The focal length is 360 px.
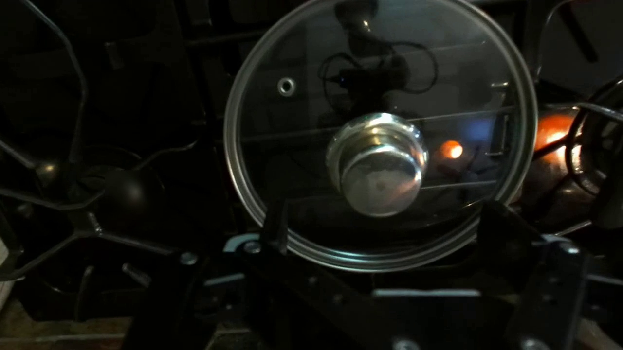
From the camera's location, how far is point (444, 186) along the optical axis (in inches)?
9.95

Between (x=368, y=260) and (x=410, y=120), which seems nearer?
(x=410, y=120)

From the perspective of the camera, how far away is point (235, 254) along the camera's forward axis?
4.43 inches

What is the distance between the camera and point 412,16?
0.21 meters

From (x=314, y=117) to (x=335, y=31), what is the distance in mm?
56

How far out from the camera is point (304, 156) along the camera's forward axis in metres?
0.25

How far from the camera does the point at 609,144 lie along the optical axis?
278 millimetres

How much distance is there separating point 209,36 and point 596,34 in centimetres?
26.9

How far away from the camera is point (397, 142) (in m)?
0.20

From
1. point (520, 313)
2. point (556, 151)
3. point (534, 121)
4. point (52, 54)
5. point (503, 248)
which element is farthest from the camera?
point (556, 151)

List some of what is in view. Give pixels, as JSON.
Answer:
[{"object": "glass lid", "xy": [379, 105]}]

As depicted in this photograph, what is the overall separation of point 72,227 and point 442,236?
0.972ft

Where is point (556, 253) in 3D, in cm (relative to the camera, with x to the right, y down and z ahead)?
(7.5, 2.4, 11.1)

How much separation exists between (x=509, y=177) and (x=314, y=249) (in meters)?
0.14

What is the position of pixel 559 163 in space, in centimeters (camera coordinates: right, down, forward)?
(20.3, -1.1, 29.5)

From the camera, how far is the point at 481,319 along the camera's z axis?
0.284 feet

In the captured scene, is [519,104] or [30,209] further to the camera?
[30,209]

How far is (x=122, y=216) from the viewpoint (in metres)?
0.32
